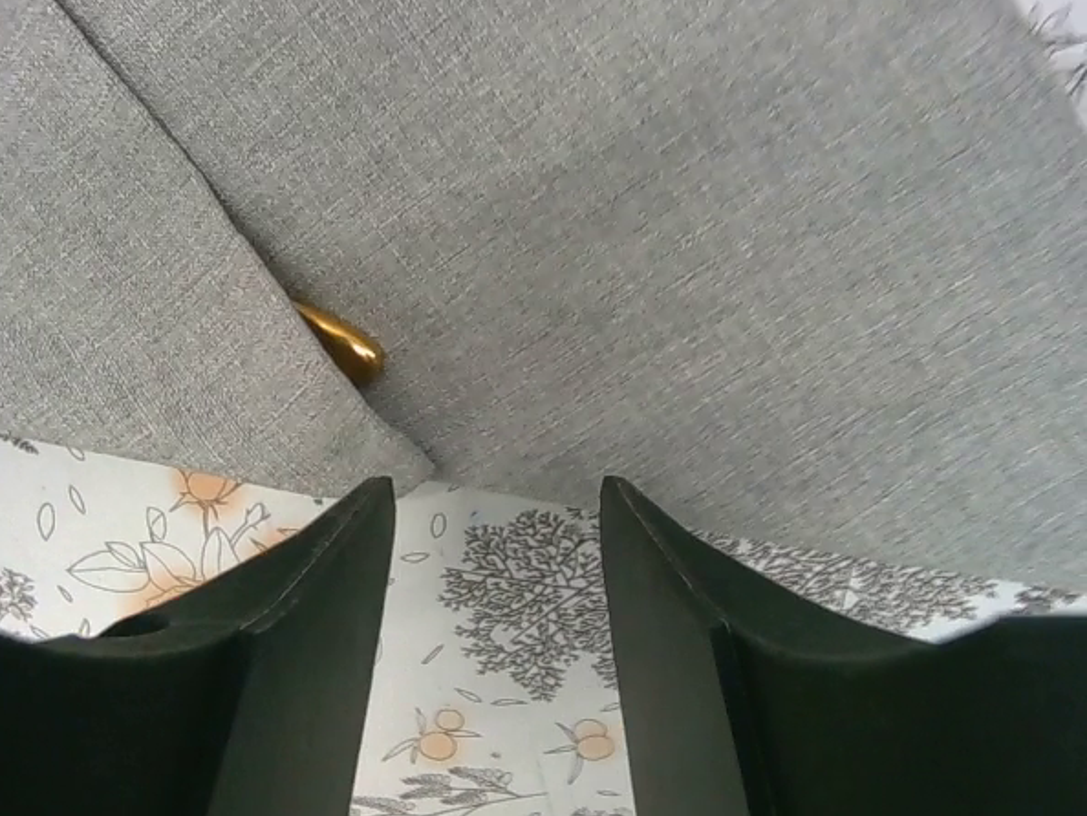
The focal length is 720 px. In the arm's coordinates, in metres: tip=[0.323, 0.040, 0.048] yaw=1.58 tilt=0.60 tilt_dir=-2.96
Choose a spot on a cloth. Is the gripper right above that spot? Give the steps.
Cloth: at (96, 308)
Where the gripper would land: (512, 442)
Gap right in the picture ≈ -0.107 m
Gap up in the picture ≈ 0.033 m
Picture right, in the arm's axes = (cos(yaw), sin(yaw)) = (cos(1.58), sin(1.58)) = (-0.009, 1.000)
Picture up, in the arm's axes = (-sin(yaw), cos(yaw)) = (-1.000, -0.009)
Move = gap right × picture right + gap up × picture up = -0.107 × (-0.009, 1.000) + 0.033 × (-1.000, -0.009) = (-0.032, -0.107) m
Target = tip + move = (0.323, 0.040) + (-0.032, -0.107) = (0.291, -0.067) m
Length of the move = √((-0.032)² + (-0.107)²) = 0.112 m
Lined up (within 0.02 m)? 0.112 ≥ 0.02, so no
